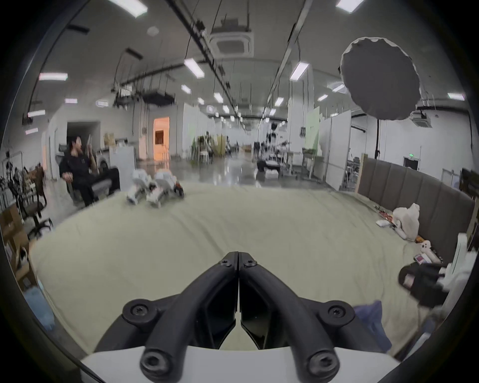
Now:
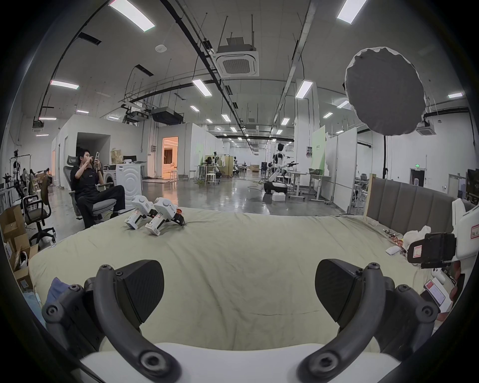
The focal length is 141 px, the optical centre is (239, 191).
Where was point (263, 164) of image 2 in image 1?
[256, 143]
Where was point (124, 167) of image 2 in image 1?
[117, 150]
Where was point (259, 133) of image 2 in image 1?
[252, 113]
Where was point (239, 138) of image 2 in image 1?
[232, 118]
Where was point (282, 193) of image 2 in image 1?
[275, 171]
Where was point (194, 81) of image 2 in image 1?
[186, 61]
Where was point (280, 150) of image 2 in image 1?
[273, 130]
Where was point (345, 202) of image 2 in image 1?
[337, 182]
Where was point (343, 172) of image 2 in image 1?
[336, 153]
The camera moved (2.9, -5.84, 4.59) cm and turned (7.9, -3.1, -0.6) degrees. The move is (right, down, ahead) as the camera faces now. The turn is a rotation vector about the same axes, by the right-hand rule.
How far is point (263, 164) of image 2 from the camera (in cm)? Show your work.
Match in image 1: (256, 143)
Lens distortion: small
Corrected for the turn = (256, 143) rotated by (-7.9, 3.1, 0.6) degrees = (263, 164)
Shift in x = 263 − 263 = 0 px, too small to triangulate
Depth ≈ 677.0 cm
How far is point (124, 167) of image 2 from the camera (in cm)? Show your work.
Match in image 1: (117, 150)
Lens distortion: too large to triangulate
Depth ≈ 183.4 cm
